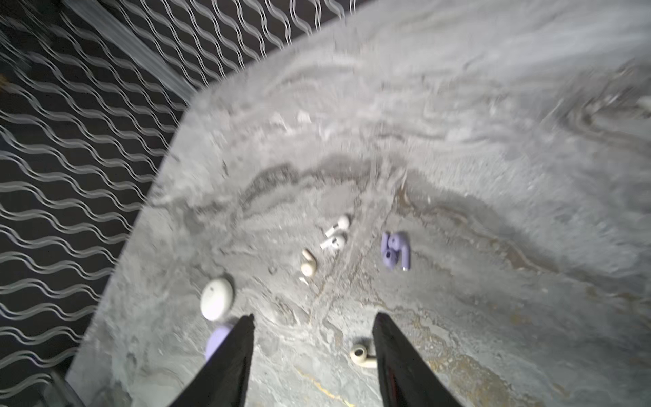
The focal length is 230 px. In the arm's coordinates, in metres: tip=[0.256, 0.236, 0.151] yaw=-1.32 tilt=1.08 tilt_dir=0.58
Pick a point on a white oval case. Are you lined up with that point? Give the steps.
White oval case: pixel (216, 298)
Where the gripper would land if it went straight down: (394, 331)
Error right in the picture ≈ -0.215 m
Error up in the picture ≈ 0.039 m
Picture right, in the arm's axes = (cos(yaw), sin(yaw)) = (cos(-1.32), sin(-1.32)) = (0.248, -0.969)
Picture up, in the arm's axes = (-sin(yaw), cos(yaw)) = (0.969, 0.248)
Move = error right × picture right + error up × picture up = -0.215 × (0.248, -0.969) + 0.039 × (0.969, 0.248) = (-0.016, 0.218) m
Goal = tip + move = (0.256, 0.236) + (-0.016, 0.218) = (0.240, 0.454) m
Length of the move = √((-0.016)² + 0.218²) = 0.219 m
Lined up (within 0.02 m)? 0.219 ≥ 0.02, so no
